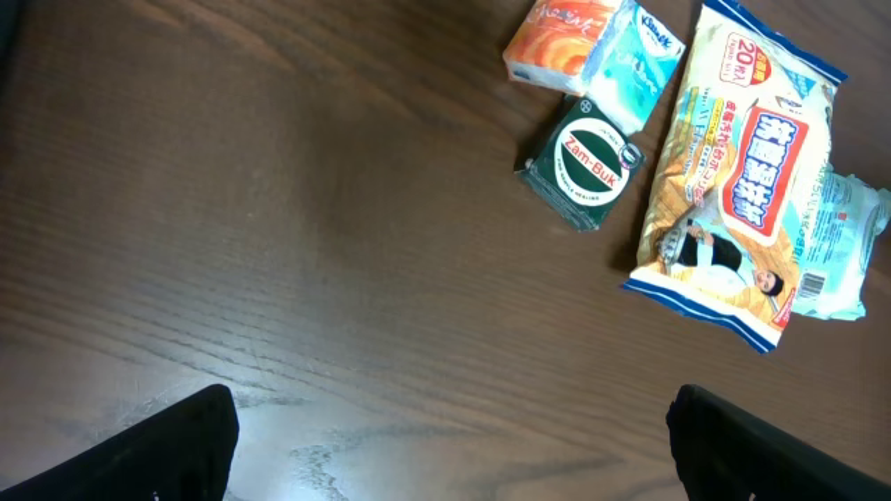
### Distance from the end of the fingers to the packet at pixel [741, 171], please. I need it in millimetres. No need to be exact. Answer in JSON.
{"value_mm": 298}

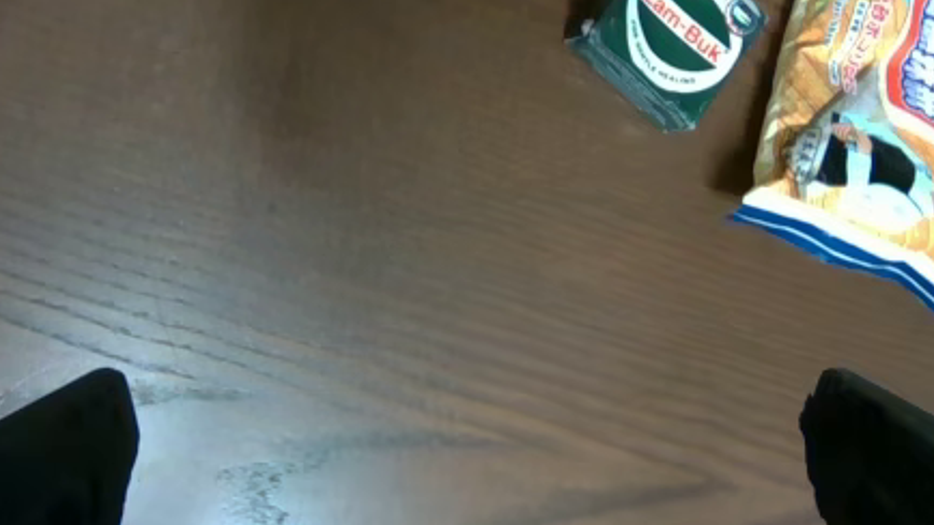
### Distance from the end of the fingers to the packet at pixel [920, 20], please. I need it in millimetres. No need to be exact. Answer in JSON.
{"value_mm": 297}

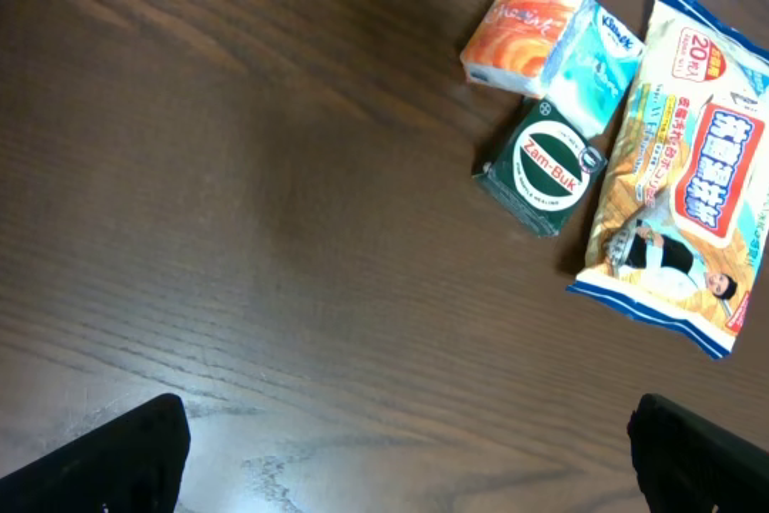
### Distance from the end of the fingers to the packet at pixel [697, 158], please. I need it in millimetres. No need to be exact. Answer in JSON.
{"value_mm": 299}

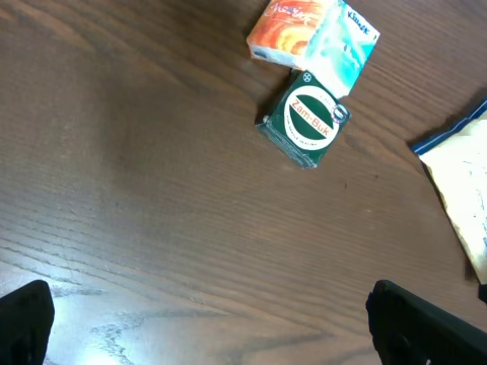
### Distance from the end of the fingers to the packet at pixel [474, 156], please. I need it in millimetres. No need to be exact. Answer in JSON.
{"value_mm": 386}

